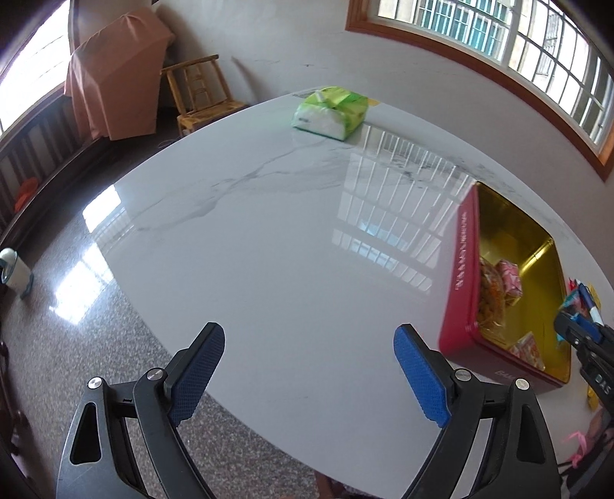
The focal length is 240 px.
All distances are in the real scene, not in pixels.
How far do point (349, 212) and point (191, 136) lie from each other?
1.035 feet

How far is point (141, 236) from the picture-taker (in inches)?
8.48

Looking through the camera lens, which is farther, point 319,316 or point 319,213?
point 319,213

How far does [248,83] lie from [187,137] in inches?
50.03

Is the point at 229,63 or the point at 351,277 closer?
the point at 351,277

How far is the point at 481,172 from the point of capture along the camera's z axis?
1.216ft

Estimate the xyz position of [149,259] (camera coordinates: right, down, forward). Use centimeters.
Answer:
(-16.1, 0.0, 20.1)

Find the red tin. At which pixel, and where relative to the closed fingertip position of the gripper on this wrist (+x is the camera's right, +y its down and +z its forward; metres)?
(462,276), offset (0.144, -0.018, 0.055)

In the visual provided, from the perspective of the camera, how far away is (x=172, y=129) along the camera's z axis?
1.420m

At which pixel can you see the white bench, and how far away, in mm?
[288, 230], 234 mm

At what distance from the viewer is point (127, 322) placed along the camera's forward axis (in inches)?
28.84

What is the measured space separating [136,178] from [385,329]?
38.1 cm

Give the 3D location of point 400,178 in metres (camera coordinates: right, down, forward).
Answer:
(0.133, -0.117, 0.307)

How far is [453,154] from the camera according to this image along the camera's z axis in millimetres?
393

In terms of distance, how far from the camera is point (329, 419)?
0.141 metres

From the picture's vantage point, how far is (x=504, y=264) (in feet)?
0.668

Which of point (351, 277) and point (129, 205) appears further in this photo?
point (129, 205)

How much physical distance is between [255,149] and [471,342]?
0.352 m

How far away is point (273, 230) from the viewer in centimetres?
23.3
